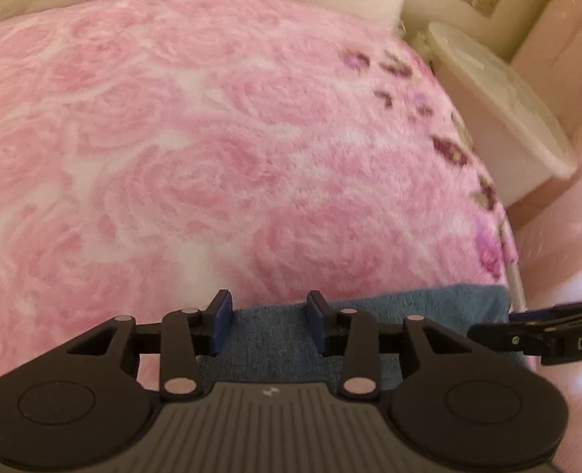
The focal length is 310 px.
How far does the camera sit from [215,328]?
104mm

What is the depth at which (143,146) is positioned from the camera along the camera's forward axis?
208 mm

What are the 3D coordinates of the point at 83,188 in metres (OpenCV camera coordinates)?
(-0.149, -0.034, 0.181)

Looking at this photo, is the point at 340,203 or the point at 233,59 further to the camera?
the point at 233,59

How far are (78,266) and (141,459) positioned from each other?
0.534 ft

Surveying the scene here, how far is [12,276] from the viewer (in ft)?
0.457

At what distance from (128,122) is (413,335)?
24.8cm

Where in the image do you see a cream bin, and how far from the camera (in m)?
[498, 110], 0.395 m

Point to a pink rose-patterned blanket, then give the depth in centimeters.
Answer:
(203, 159), 21.4 centimeters

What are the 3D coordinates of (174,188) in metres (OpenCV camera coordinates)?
(-0.080, -0.033, 0.199)

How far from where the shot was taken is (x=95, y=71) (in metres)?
0.232

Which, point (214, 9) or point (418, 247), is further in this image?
point (214, 9)

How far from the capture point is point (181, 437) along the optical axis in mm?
45

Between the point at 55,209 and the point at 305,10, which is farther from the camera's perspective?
the point at 305,10

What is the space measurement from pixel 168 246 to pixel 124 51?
246 mm

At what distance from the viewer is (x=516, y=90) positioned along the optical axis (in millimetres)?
535

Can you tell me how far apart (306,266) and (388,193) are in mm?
99

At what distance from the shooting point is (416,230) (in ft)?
0.752

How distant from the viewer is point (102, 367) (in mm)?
59
